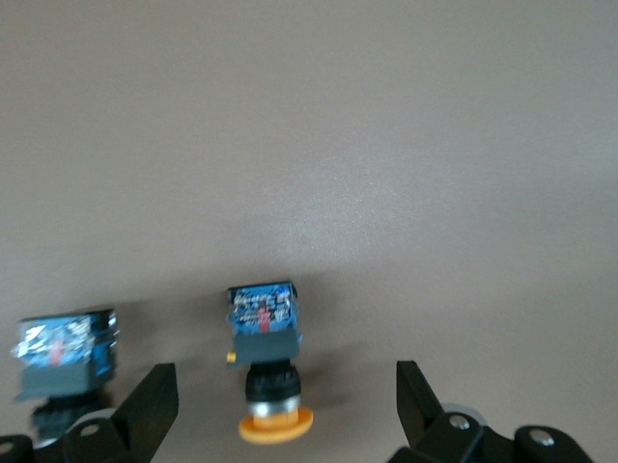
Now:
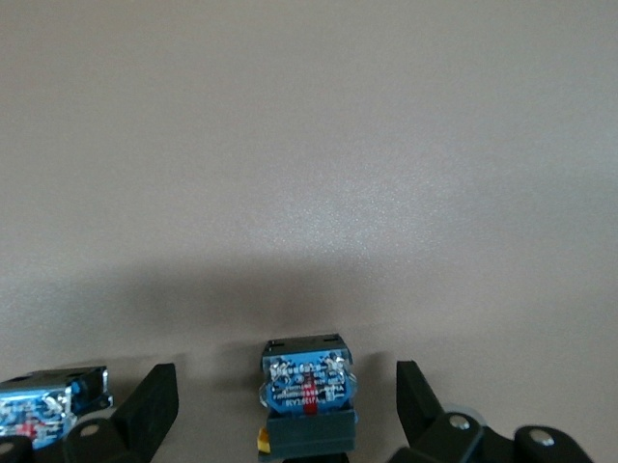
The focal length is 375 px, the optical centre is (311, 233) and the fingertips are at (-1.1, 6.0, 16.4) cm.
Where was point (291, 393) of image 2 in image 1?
[250, 316]
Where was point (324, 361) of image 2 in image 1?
[274, 292]
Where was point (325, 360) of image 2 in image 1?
[275, 292]
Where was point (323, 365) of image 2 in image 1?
[273, 295]
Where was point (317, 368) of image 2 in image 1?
[268, 298]
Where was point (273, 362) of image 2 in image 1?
[237, 294]
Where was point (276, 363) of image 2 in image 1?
[239, 295]
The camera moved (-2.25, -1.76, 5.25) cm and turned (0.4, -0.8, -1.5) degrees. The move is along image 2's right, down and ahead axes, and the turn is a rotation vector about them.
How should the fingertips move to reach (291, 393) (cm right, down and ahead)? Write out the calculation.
In image 1: (250, 316)
Lens distortion: small
Corrected for the turn = (250, 316) rotated by (-0.4, 0.8, 1.5) degrees = (253, 317)
Disparity in y = 317 - 393 = -76 px
Pixels from centre = 317 - 233 = 84 px
Depth = (focal length * move down - pixels from centre * move ahead) / disparity = (375 * (-1.76) - 84 * 5.25) / (-76) = (-660 - 441) / (-76) = -1101 / (-76) = 14.5 cm
Right of the camera = (x - centre x) * depth / focal length = (291 - 311) * 14.5 / 375 = -0.8 cm
Down from the camera = (y - centre y) * depth / focal length = (393 - 233) * 14.5 / 375 = 6.2 cm
From the fingertips = (right, down, depth) - fingertips = (-0.8, 6.2, 14.5) - (-1.1, 6.0, 16.4) = (0.3, 0.2, -1.9) cm
If I closed now, would that point be between the fingertips? yes
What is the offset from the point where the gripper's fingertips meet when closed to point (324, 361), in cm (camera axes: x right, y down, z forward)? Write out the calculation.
In image 1: (274, 292)
Lens distortion: small
Corrected for the turn = (274, 292) rotated by (-0.4, 0.8, 1.5) degrees = (278, 294)
Disparity in y = 294 - 361 = -67 px
Pixels from centre = 294 - 233 = 61 px
Depth = (focal length * move down - pixels from centre * move ahead) / disparity = (375 * (-1.76) - 61 * 5.25) / (-67) = (-660 - 320.25) / (-67) = -980.25 / (-67) = 14.6 cm
Right of the camera = (x - centre x) * depth / focal length = (324 - 311) * 14.6 / 375 = 0.5 cm
Down from the camera = (y - centre y) * depth / focal length = (361 - 233) * 14.6 / 375 = 5.0 cm
From the fingertips = (right, down, depth) - fingertips = (0.5, 5.0, 14.6) - (-1.1, 6.0, 16.4) = (1.6, -1.0, -1.8) cm
If I closed now, would that point be between the fingertips? maybe
